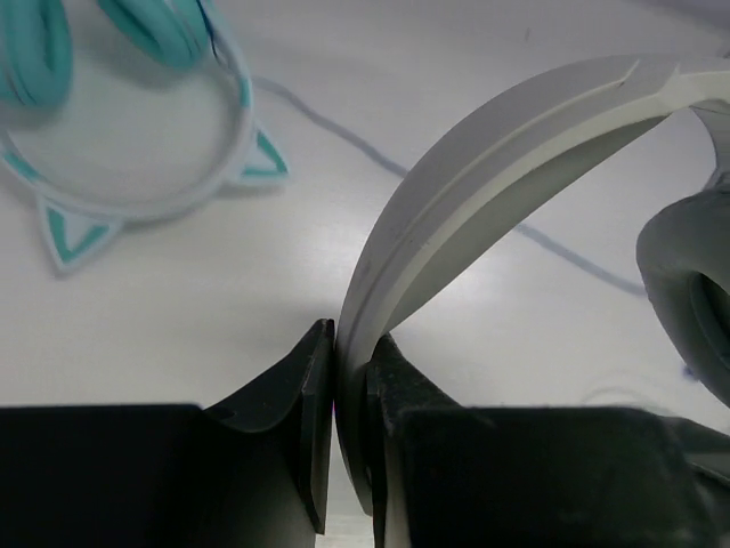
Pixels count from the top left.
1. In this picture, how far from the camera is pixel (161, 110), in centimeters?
33.5 centimeters.
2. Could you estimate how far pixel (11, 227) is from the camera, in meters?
0.301 meters.
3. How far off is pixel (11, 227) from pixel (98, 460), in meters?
0.353 meters.
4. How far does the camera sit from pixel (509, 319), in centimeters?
39.4 centimeters.
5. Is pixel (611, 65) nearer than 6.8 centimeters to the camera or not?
No.
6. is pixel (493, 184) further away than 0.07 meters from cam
Yes.
